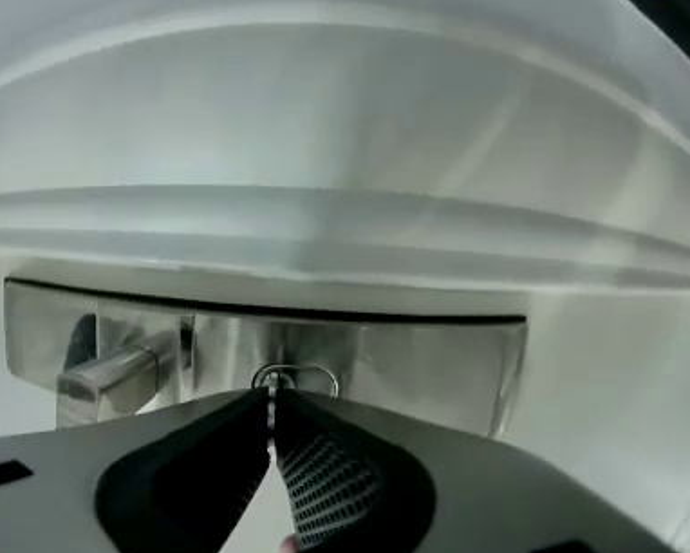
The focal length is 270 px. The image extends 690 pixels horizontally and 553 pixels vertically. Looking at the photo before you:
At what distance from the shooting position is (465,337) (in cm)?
13.6

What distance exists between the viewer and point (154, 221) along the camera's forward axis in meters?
0.087

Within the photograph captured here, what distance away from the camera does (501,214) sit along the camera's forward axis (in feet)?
0.353

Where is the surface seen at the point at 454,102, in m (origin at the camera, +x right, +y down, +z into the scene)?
(0.045, -0.064, 0.093)

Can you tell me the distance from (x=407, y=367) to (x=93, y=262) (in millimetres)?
173

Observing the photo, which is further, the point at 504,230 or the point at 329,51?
the point at 504,230

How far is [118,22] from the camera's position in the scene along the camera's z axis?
0.060 metres

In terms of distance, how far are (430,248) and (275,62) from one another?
9.0cm

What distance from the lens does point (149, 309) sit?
0.346 ft

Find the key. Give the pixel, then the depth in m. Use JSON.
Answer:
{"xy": [277, 382], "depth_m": 0.120}

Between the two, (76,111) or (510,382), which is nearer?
(76,111)

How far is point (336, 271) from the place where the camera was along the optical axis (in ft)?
0.337

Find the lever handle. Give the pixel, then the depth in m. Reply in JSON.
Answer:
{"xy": [112, 374], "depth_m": 0.074}

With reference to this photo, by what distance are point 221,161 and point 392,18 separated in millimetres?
88

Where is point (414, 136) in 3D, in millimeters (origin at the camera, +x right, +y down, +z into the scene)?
(27, -50, 94)

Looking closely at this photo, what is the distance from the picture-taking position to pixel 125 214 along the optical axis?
8.4 cm

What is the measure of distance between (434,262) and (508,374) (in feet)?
0.292

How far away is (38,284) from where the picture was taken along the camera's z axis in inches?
3.87

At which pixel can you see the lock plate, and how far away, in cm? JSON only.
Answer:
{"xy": [432, 360], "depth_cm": 13.4}

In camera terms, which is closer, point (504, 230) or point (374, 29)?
point (374, 29)
